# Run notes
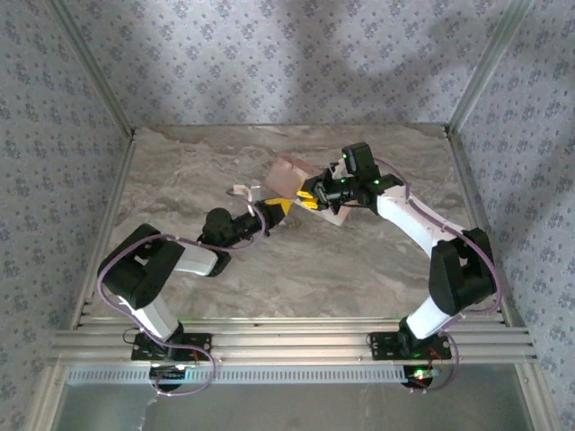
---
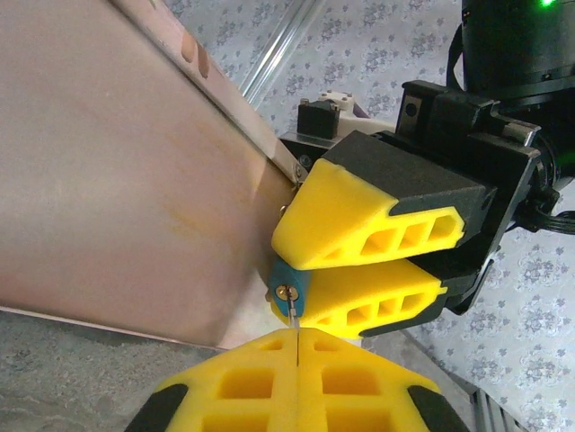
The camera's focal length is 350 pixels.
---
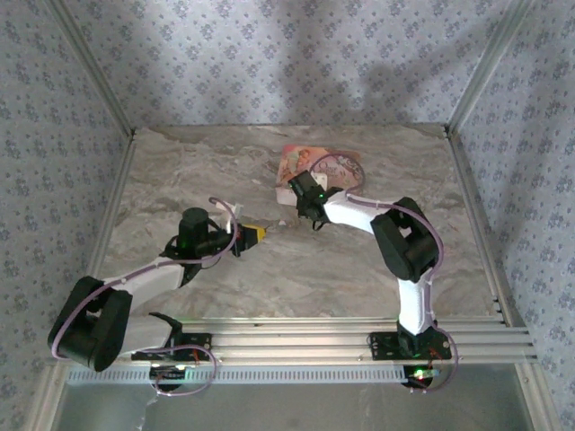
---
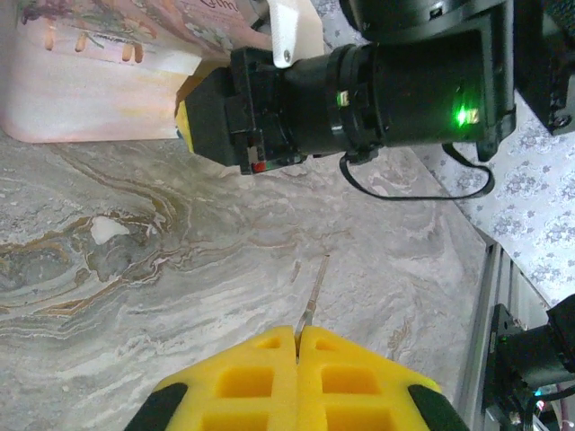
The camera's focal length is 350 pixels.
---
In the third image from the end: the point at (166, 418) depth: 5.6 cm.
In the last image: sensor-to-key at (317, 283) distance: 30.8 cm.
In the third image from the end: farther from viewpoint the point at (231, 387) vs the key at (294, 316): The key at (294, 316).
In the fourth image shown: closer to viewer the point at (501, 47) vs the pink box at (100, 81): The point at (501, 47).
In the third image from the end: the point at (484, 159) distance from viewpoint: 13.4 cm.
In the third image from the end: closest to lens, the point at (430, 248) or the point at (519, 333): The point at (430, 248).
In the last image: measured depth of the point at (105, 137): 23.9 cm.
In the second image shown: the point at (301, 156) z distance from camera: 20.1 cm.
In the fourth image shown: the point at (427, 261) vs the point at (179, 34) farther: The point at (427, 261).
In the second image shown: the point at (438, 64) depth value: 64.0 cm.
